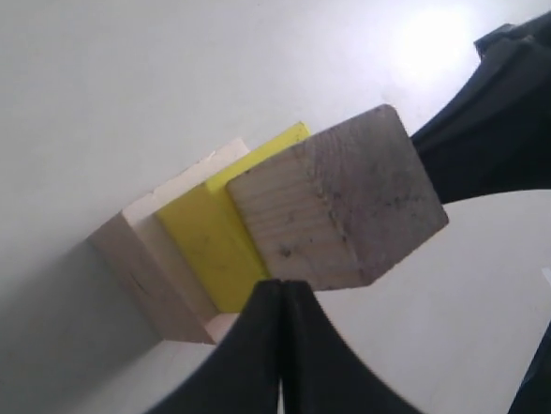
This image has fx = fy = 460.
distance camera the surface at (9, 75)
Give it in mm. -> roughly 274 millimeters
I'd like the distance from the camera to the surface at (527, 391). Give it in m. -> roughly 0.464 meters
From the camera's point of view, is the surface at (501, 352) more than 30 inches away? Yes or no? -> no
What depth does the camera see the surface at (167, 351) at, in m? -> roughly 0.290 meters
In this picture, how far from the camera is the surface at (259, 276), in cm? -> roughly 18.1 centimeters
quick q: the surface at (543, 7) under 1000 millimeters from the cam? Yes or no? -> yes
